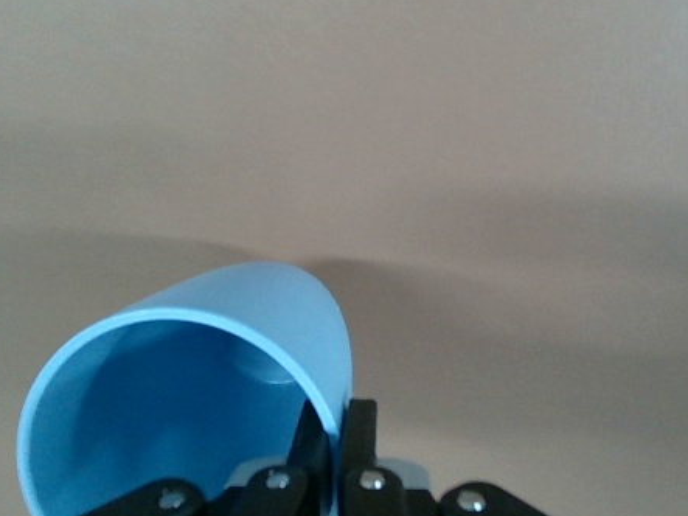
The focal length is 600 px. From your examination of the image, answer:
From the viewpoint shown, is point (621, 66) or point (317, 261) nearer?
point (621, 66)

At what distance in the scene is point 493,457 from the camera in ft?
0.953

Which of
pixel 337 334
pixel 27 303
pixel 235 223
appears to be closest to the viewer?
pixel 337 334

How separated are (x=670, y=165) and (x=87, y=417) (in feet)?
0.771

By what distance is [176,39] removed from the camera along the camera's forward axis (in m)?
0.245

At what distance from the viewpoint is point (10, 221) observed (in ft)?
0.910

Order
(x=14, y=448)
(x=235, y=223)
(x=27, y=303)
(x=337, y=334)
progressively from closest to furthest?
(x=337, y=334)
(x=235, y=223)
(x=27, y=303)
(x=14, y=448)

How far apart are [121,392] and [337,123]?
5.11 inches

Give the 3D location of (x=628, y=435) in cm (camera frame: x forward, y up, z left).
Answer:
(28.0, -8.4, -13.4)

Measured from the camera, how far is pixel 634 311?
26.1 cm

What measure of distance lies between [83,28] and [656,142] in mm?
241

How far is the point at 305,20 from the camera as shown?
0.237 metres

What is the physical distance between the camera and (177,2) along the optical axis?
0.240 meters

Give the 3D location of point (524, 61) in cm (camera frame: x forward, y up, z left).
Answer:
(23.3, 7.9, -7.3)

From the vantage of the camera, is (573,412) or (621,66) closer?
(621,66)

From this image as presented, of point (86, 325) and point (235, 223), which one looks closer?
point (235, 223)

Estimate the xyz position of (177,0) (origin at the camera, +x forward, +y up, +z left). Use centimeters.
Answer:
(24.0, 10.4, 6.7)

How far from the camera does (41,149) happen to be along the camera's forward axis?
26.5 centimetres

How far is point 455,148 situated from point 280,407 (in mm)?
130

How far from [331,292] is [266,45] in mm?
109

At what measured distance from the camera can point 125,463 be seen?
0.650ft

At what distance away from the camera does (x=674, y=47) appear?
0.740 feet

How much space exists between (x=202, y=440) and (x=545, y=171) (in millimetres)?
172
